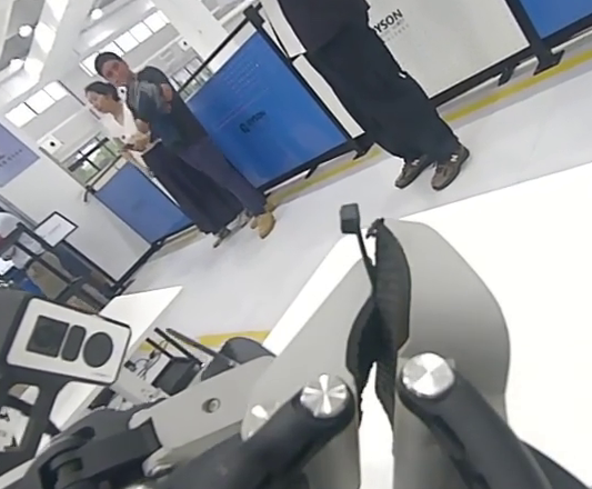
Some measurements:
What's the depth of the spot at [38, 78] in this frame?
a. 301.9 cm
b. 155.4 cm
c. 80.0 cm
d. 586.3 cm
d.
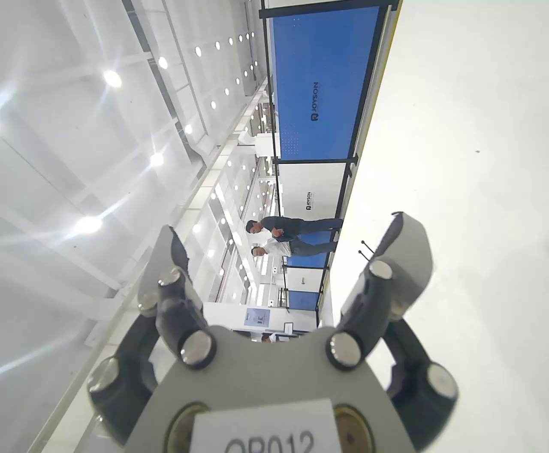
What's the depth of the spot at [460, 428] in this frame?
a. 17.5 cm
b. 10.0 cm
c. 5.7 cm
a.
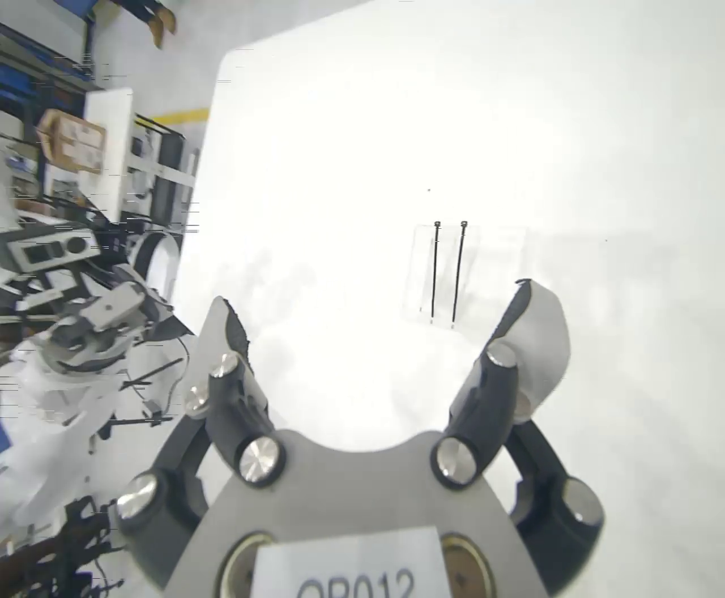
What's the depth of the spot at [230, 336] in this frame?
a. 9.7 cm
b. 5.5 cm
a.
